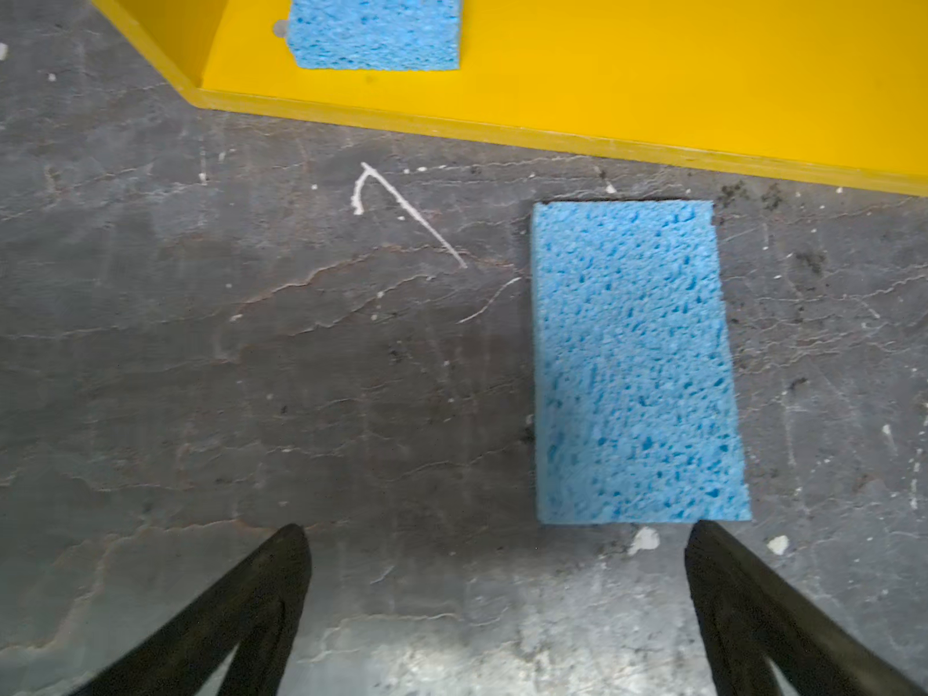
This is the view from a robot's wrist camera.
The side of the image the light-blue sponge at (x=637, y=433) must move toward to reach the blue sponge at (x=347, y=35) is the left.
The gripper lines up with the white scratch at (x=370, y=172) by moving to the left.
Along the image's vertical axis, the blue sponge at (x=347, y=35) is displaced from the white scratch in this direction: up.
